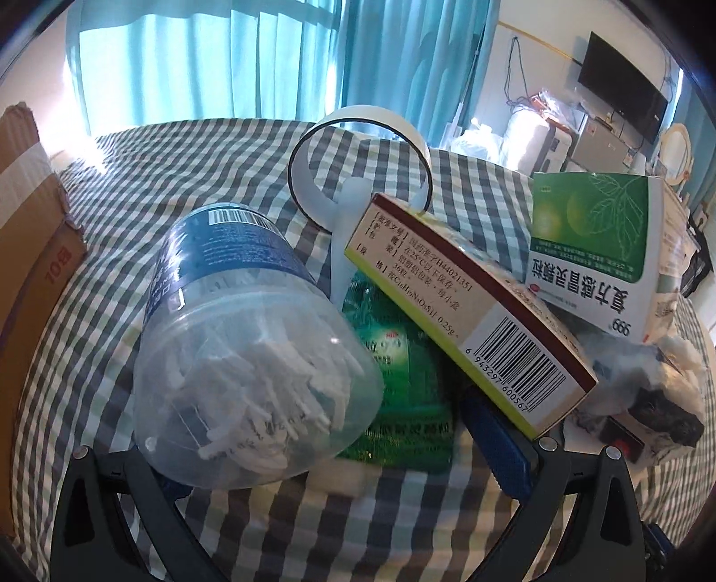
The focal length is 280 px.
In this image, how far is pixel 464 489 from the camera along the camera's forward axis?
0.372 ft

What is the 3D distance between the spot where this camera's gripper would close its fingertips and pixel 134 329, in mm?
149

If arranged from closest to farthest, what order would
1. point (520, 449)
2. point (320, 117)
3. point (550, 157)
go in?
1. point (520, 449)
2. point (550, 157)
3. point (320, 117)

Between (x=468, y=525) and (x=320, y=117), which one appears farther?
(x=320, y=117)

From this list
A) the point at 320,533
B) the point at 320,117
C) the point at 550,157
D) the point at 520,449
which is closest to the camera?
the point at 520,449

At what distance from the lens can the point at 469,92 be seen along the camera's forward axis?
3.811 feet

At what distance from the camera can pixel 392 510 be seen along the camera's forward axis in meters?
0.108

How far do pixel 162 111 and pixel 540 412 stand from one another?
989 millimetres

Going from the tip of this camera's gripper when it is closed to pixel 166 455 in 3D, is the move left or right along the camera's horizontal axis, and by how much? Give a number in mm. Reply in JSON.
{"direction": "left", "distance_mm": 49}

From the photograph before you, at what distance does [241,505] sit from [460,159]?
333 millimetres

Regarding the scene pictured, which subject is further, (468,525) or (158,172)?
(158,172)

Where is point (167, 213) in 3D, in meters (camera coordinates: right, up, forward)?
(-0.171, 0.088, 0.210)

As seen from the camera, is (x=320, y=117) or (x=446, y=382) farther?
(x=320, y=117)

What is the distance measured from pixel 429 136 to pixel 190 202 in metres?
1.797

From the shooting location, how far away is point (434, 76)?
1.178 meters

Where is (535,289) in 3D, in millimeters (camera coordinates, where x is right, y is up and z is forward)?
(109, 10, 132)

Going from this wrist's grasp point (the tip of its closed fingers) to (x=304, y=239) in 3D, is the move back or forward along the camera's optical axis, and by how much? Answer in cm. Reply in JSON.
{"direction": "forward", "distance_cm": 5.6}

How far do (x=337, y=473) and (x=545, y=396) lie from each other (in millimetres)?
100

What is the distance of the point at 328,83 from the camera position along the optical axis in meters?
1.312

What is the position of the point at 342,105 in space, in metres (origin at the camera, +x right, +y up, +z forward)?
(-0.034, 1.348, 1.495)

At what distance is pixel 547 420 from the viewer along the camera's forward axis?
0.213 ft

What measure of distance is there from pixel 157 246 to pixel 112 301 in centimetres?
6.2

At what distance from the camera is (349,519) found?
105 millimetres

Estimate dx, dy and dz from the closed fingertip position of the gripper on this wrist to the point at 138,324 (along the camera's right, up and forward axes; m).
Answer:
(-0.144, 0.022, 0.019)

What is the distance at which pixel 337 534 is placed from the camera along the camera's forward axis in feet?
0.327

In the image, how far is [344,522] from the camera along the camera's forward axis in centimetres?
10.3

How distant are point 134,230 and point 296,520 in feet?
0.874
